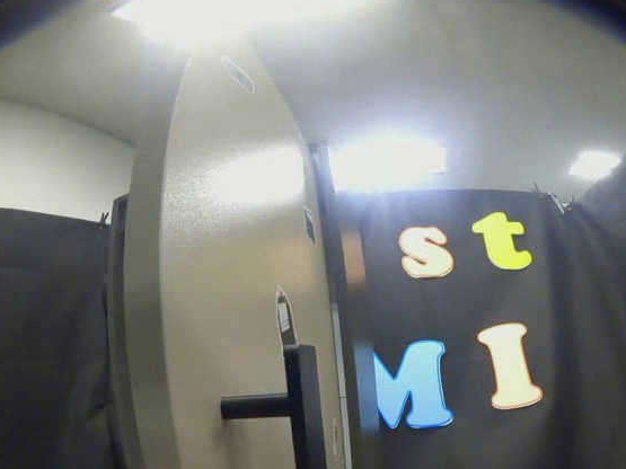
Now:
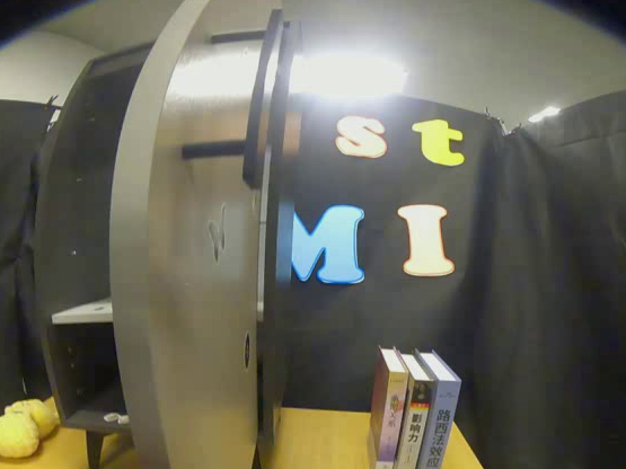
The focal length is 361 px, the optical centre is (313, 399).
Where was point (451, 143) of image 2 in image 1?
[515, 240]
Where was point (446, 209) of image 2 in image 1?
[524, 325]
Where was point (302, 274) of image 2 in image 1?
[391, 422]
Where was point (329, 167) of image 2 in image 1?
[401, 295]
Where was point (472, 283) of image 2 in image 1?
[561, 407]
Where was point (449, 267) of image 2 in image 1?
[537, 394]
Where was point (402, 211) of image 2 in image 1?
[481, 336]
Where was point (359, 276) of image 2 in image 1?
[448, 418]
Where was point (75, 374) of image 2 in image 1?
out of view
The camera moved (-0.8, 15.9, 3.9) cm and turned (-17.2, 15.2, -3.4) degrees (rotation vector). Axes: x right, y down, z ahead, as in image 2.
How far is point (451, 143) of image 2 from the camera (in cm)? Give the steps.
Match in image 1: (515, 240)
Lens distortion: too large to triangulate
Depth ≈ 88.7 cm
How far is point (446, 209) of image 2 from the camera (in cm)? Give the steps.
Match in image 1: (524, 325)
Lens distortion: too large to triangulate
Depth ≈ 92.1 cm
